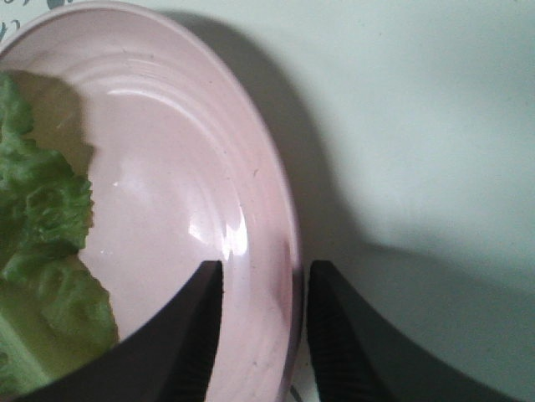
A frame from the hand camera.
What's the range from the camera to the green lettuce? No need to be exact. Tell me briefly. Roughly 8 inches from the viewpoint.
